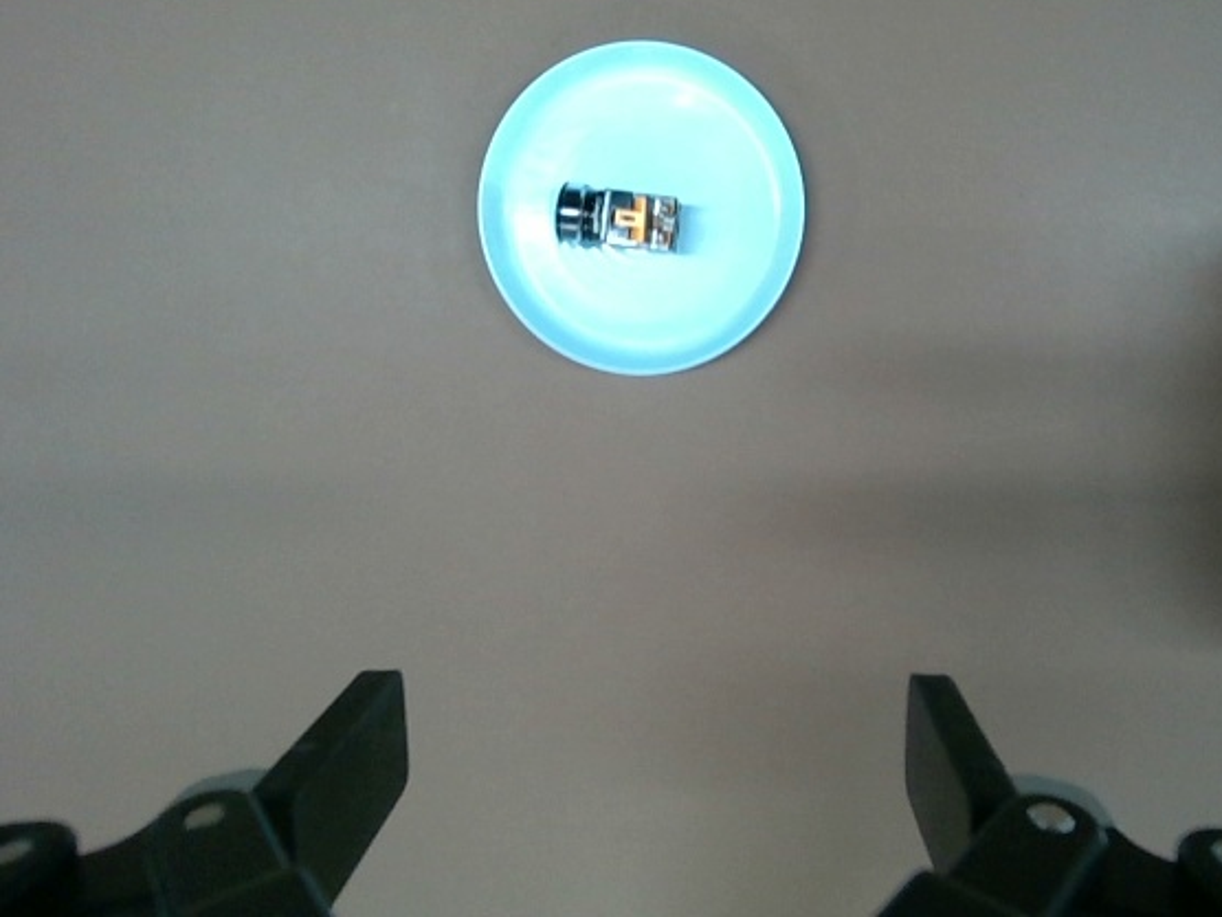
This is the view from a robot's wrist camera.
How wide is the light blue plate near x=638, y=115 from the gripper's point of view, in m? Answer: 0.184
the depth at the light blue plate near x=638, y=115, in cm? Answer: 48.7
